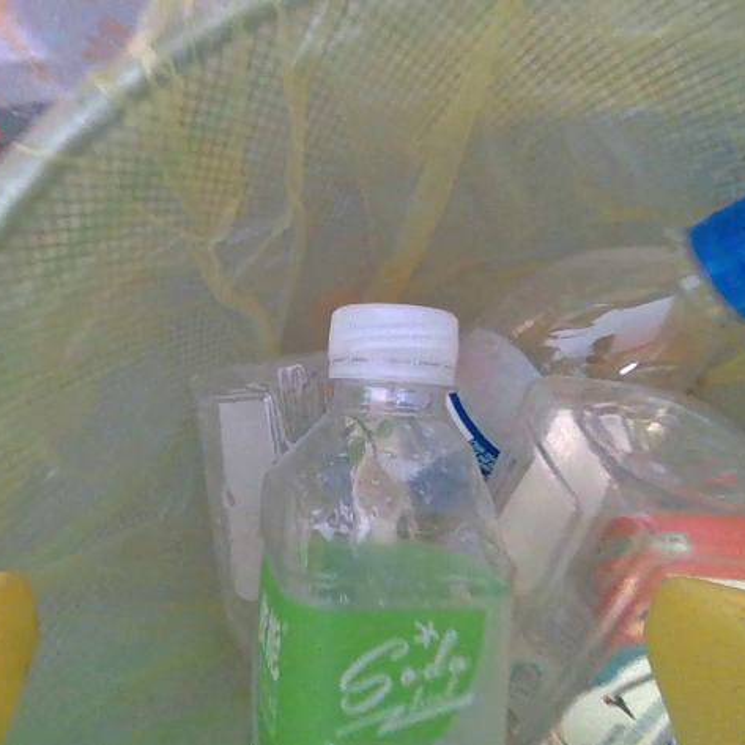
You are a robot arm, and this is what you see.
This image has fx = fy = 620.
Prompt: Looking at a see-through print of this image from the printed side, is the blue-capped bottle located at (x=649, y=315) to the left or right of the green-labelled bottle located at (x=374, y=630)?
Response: right

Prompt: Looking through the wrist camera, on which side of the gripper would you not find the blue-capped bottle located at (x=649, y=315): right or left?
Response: left

